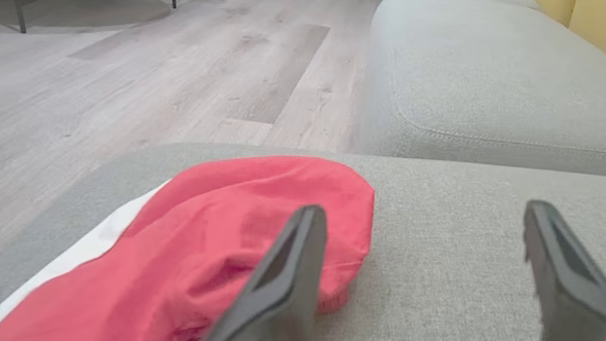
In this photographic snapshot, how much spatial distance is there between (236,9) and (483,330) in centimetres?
250.2

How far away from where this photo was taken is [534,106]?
65.9 cm

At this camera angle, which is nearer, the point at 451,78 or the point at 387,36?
the point at 451,78

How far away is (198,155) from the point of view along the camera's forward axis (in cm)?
48.1

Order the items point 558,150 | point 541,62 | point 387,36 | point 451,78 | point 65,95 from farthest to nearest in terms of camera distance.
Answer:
1. point 65,95
2. point 387,36
3. point 541,62
4. point 451,78
5. point 558,150

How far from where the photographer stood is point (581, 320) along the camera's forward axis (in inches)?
2.71

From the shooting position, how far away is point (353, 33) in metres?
2.389

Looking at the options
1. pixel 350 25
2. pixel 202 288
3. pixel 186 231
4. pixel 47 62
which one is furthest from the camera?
pixel 350 25

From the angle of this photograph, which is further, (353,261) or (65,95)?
(65,95)

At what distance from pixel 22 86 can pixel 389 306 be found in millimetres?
1522

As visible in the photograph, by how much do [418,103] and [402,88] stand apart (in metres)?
0.065

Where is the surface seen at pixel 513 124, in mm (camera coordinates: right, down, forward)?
(275, -62, 626)

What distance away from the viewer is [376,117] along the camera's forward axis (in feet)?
2.454

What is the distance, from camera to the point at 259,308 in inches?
3.15

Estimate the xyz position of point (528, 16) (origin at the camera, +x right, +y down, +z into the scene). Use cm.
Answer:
(60.7, -42.3, 127.7)

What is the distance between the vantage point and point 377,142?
0.705 m

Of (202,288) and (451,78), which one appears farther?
(451,78)

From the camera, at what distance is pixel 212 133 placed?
1345 mm

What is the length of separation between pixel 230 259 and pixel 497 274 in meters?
0.178

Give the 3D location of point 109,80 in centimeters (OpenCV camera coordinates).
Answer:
(-54.8, -26.2, 162.2)

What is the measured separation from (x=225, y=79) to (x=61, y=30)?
73.8 cm

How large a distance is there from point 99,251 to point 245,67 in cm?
154.3

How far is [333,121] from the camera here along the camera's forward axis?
1449 mm
